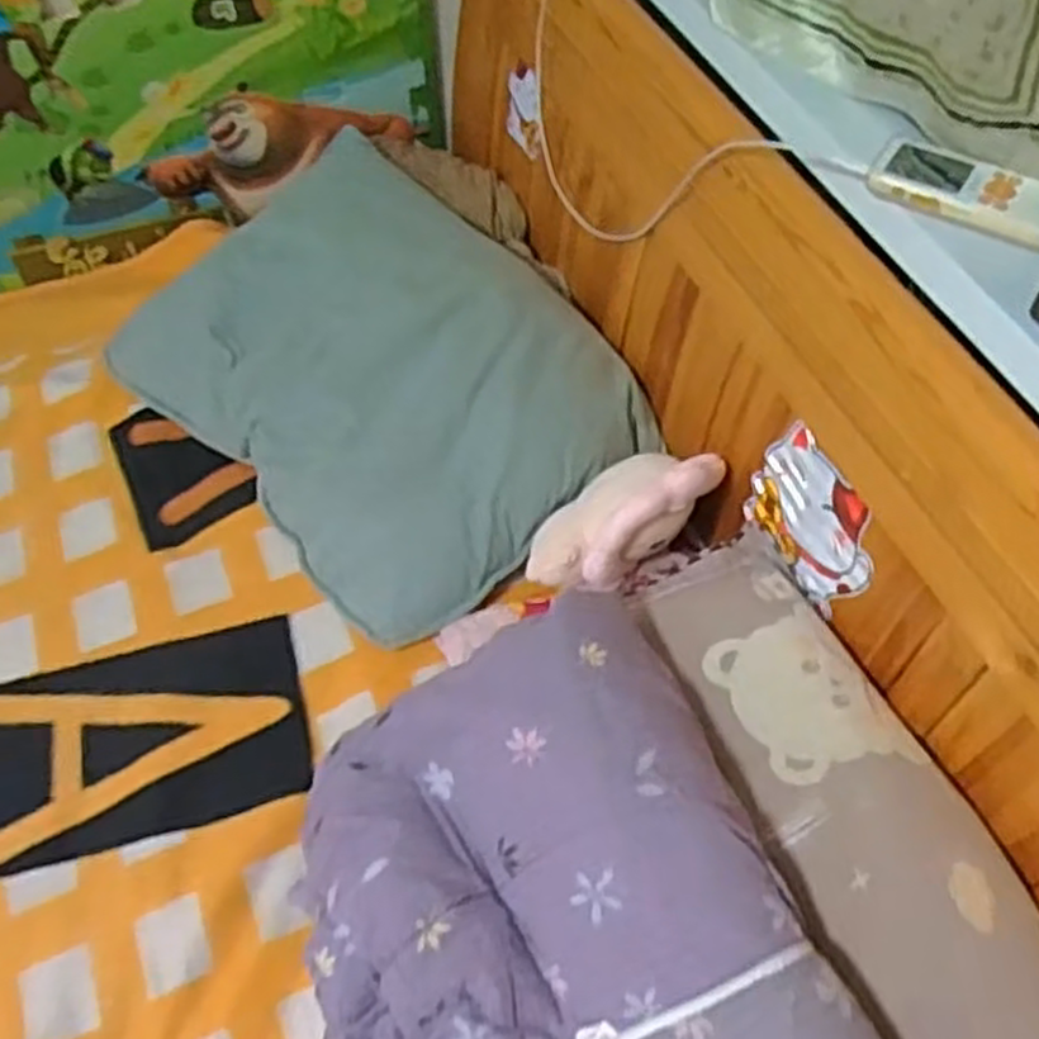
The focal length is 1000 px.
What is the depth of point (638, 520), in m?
0.837
